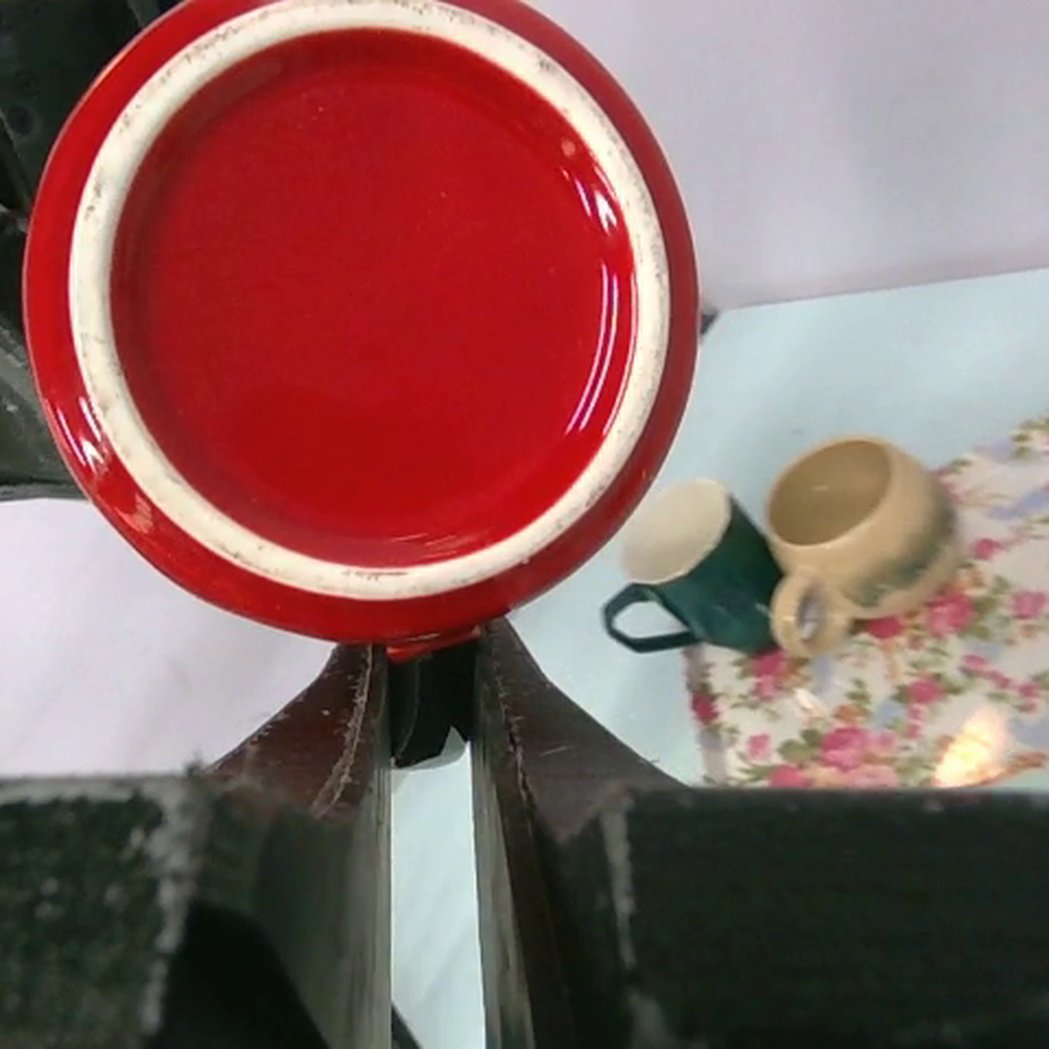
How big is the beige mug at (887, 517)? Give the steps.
True size ~ 9.6 cm
Opposite edges: (783, 567), (945, 490)
Size in pixels = sqrt((945 - 783)**2 + (567 - 490)**2) = 179 px
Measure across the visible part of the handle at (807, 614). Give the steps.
True size ~ 4.2 cm
Opposite edges: (779, 640), (831, 593)
Size in pixels = sqrt((831 - 779)**2 + (640 - 593)**2) = 70 px
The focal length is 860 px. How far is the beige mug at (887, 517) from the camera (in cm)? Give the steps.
Distance from the camera = focal length * true size / size in pixels = 860 * 9.6 / 179 = 46.1 cm
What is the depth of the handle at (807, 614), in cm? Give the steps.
Distance from the camera = focal length * true size / size in pixels = 860 * 4.2 / 70 = 51.6 cm
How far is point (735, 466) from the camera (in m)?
0.722
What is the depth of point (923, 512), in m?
0.467
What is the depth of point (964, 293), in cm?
64.7
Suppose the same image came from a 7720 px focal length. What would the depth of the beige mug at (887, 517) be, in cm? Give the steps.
Distance from the camera = focal length * true size / size in pixels = 7720 * 9.6 / 179 = 414.0 cm
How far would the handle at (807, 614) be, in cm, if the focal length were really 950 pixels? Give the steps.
Distance from the camera = focal length * true size / size in pixels = 950 * 4.2 / 70 = 57.0 cm
